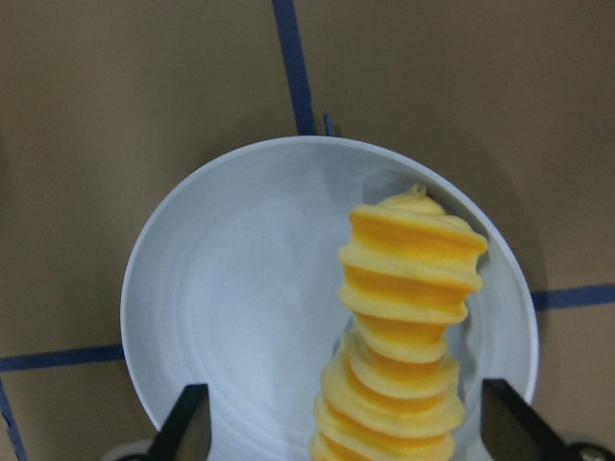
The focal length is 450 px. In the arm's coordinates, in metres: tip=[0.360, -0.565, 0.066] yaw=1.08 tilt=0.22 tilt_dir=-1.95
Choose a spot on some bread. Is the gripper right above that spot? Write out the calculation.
Bread: pixel (404, 326)
Spot straight below the gripper: (353, 355)
Offset right in the image ~ 0.021 m
Offset up in the image ~ 0.016 m
Image right, in the arm's axes = (cos(yaw), sin(yaw)) = (cos(1.08), sin(1.08)) = (0.471, 0.882)
Image up, in the arm's axes = (-sin(yaw), cos(yaw)) = (-0.882, 0.471)
Move = offset right * image right + offset up * image up = 0.021 * (0.471, 0.882) + 0.016 * (-0.882, 0.471) = (-0.004, 0.026) m
New position = tip + move = (0.360, -0.565) + (-0.004, 0.026) = (0.356, -0.539) m
Distance to move = sqrt((-0.004)**2 + 0.026**2) = 0.026 m
Lined up (within 0.02 m)? 0.026 >= 0.02, so no
